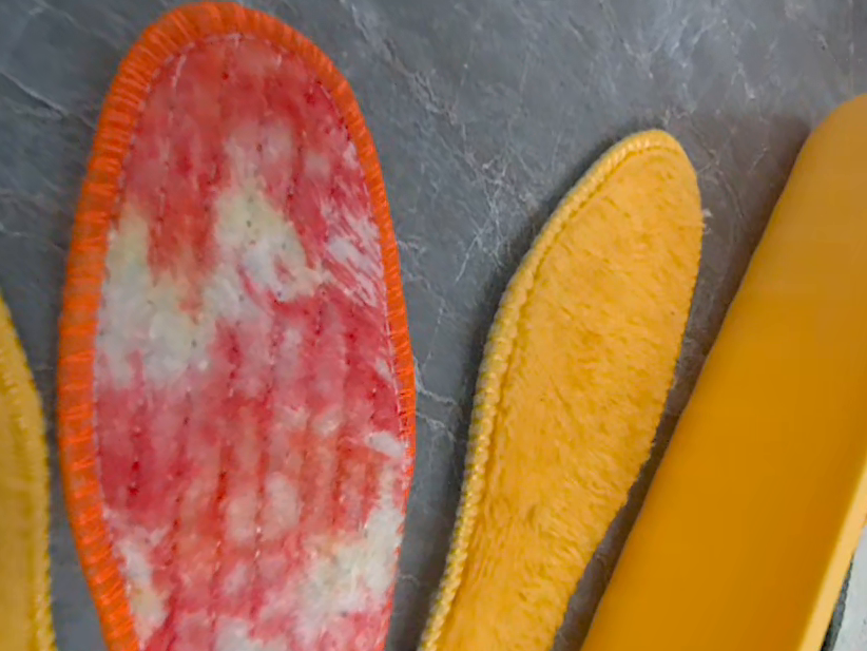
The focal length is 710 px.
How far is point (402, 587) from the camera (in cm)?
17.6
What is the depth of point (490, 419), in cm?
17.8
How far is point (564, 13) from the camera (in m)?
0.19
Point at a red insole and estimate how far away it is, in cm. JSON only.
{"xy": [232, 329], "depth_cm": 13.5}
